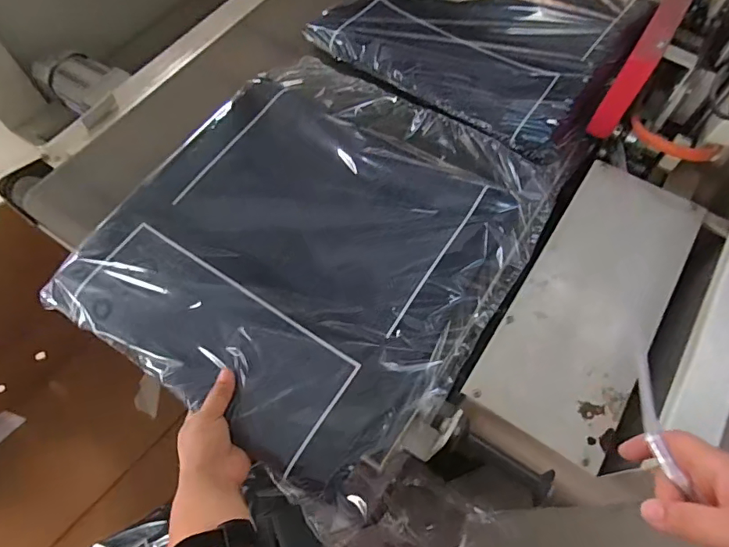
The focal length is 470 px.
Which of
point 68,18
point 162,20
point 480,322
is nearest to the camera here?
point 480,322

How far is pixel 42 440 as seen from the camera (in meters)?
1.06

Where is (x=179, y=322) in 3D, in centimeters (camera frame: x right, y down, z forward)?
(-21.8, 5.8, 55.7)

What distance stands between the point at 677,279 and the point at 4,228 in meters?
1.15

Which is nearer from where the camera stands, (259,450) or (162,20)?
(259,450)

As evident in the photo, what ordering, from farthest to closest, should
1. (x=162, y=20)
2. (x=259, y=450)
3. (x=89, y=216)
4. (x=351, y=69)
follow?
(x=162, y=20) > (x=351, y=69) > (x=89, y=216) > (x=259, y=450)

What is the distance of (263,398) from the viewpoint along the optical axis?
0.52 m

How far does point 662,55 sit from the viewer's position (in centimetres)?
59.9

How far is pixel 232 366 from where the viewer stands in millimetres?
529

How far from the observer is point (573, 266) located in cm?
58.6

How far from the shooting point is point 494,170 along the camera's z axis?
664 mm

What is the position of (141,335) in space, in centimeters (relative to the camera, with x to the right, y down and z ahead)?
(-26.2, 7.3, 55.4)

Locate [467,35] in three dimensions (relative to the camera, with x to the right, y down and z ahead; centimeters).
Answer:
(17.7, -40.7, 81.1)

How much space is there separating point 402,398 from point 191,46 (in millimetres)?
730

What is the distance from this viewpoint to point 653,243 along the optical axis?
1.950 feet

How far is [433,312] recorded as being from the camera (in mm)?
558

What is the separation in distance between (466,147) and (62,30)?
79.2 centimetres

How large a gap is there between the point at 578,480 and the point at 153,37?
1126mm

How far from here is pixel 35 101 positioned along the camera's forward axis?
881mm

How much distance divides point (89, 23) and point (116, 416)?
2.907 ft

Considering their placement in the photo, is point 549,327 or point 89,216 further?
point 89,216

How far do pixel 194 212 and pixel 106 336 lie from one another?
187 mm

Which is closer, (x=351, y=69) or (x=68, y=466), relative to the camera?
(x=351, y=69)
